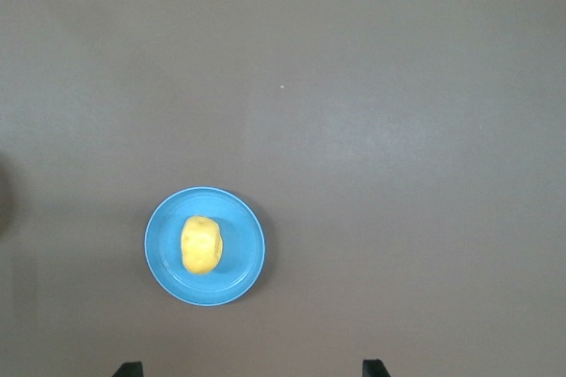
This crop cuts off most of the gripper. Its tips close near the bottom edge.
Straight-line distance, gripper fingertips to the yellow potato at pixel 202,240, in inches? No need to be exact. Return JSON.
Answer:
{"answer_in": 16}
